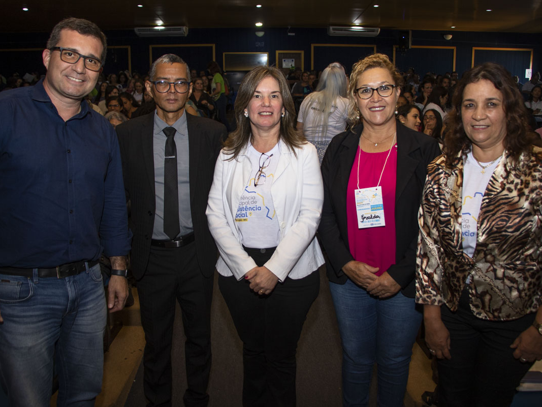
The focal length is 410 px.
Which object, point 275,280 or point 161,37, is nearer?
point 275,280

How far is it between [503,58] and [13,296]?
780 inches

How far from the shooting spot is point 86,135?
5.61 ft

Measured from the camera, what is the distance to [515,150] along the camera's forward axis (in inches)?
59.4

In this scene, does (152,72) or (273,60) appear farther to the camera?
(273,60)

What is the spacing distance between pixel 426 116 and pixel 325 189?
2.73m

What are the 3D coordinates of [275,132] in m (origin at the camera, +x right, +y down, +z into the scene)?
(0.02, -0.35, 1.99)

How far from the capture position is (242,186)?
1.91m

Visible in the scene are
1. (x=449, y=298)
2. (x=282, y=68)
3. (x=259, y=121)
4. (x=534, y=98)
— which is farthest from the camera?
(x=282, y=68)

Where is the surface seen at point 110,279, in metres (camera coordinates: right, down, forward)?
(-0.76, 0.36, 1.94)

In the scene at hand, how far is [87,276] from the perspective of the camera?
67.9 inches

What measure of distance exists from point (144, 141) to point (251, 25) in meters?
14.2

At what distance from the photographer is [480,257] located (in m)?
1.51

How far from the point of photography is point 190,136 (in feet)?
7.06

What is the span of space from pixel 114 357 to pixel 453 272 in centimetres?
242

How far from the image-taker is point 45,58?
5.30 ft

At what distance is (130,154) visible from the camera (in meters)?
2.10

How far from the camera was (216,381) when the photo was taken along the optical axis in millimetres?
2647

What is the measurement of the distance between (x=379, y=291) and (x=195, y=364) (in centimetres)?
112

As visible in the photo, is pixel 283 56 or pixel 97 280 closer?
pixel 97 280

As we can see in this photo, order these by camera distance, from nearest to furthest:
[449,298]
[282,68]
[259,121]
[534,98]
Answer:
[449,298] → [259,121] → [534,98] → [282,68]

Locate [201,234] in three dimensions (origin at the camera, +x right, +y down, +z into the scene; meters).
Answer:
(-0.36, 0.16, 2.11)

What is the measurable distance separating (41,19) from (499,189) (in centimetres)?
1511
